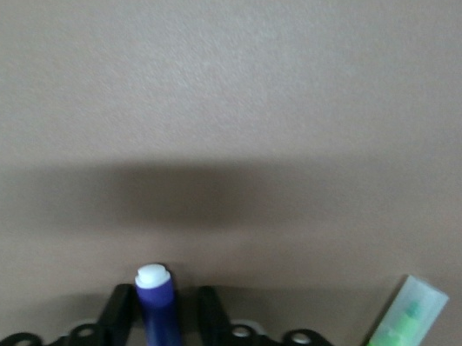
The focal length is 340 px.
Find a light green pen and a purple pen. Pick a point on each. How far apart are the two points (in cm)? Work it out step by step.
Light green pen: pixel (418, 303), depth ≈ 13.8 cm
Purple pen: pixel (153, 281), depth ≈ 13.8 cm
Difference in the image plane ≈ 11.0 cm
Depth difference = 13.8 − 13.8 = 0.0 cm
Total distance = √(difference in the image plane² + depth difference²) = √(11.0² + 0.0²) = 11.0 cm
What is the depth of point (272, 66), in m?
0.129
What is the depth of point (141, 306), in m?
0.144
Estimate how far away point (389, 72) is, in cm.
12.7
